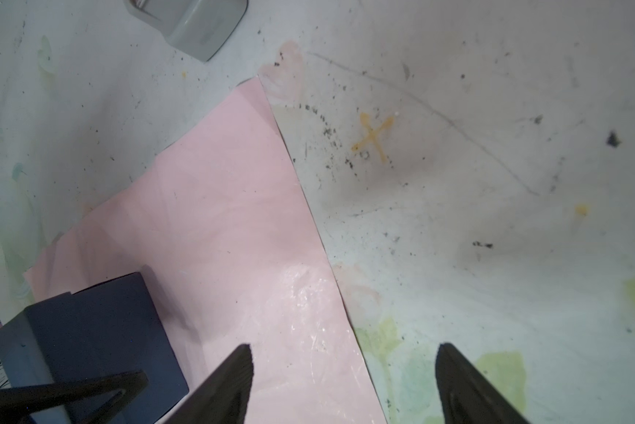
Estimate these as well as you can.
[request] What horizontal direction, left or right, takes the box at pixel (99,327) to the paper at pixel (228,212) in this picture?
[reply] Right.
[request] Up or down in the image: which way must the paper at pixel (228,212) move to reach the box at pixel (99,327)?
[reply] Down.
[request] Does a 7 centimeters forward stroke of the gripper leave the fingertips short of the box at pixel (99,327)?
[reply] Yes.
